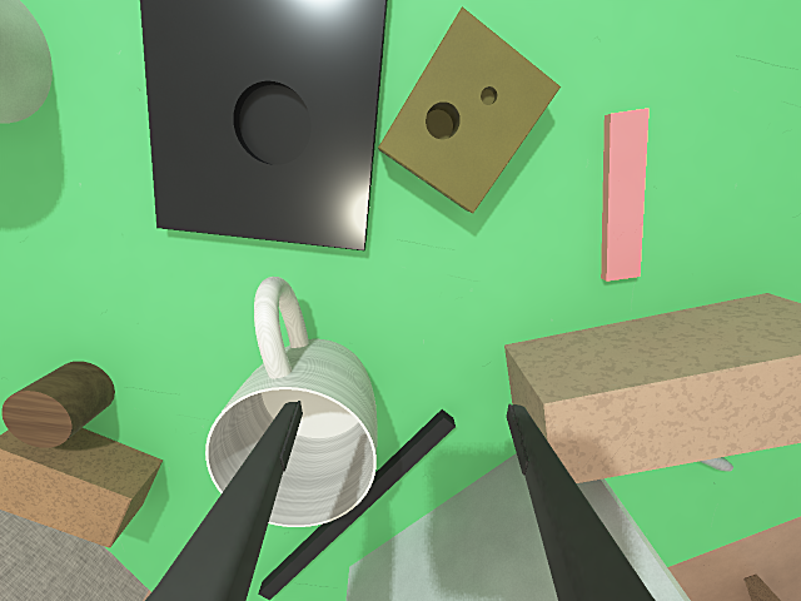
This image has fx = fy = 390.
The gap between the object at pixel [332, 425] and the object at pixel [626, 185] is 5 inches.
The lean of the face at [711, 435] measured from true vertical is 90°.
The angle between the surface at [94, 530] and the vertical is 90°.
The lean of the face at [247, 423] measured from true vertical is 6°.
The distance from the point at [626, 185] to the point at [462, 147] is 3 inches.
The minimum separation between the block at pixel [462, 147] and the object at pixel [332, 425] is 3 inches.
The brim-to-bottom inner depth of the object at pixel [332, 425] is 2 inches.
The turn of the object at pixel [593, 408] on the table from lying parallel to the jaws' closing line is 12°.
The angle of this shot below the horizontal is 72°.
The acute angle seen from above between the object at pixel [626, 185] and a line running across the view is 82°.
